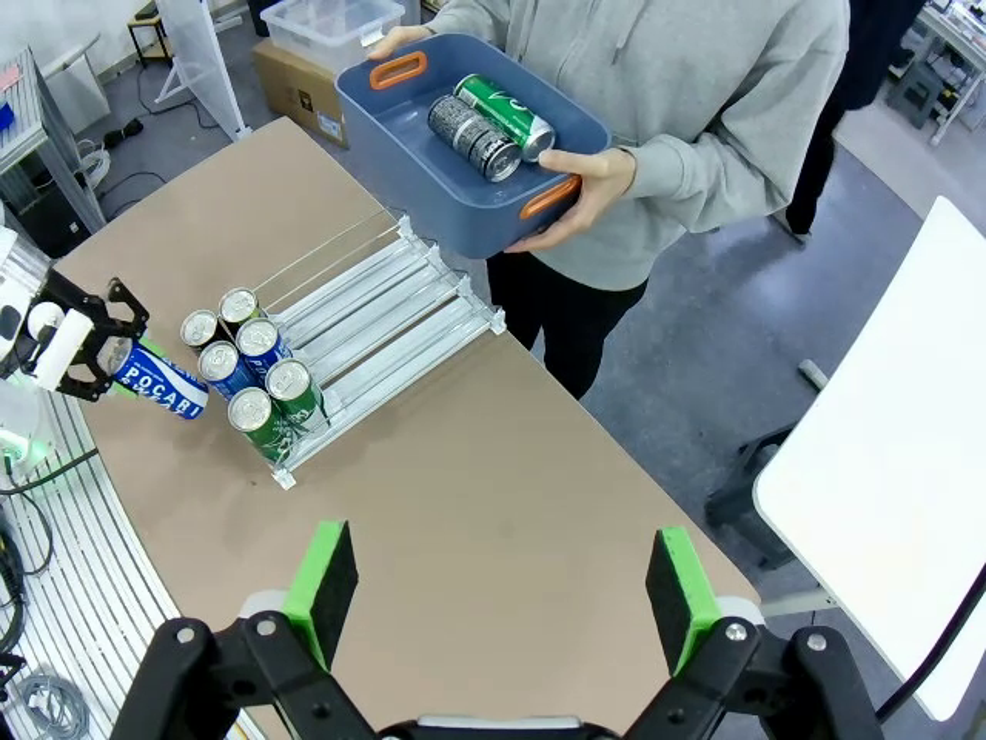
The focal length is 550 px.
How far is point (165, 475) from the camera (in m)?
0.67
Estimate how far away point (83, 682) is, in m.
0.64
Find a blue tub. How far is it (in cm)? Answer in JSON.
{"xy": [478, 216], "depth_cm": 48.3}
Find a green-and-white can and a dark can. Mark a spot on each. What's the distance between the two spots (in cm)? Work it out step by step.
Green-and-white can: pixel (293, 389), depth ≈ 58.8 cm
Dark can: pixel (459, 127), depth ≈ 56.0 cm
Offset in the image plane ≈ 34.0 cm
Depth offset = 58.8 - 56.0 = 2.8 cm
Total distance = sqrt(offset in the image plane^2 + depth offset^2) = sqrt(34.0^2 + 2.8^2) = 34.1 cm
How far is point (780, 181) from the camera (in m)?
0.56
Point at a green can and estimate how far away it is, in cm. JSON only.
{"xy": [254, 415], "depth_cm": 57.0}
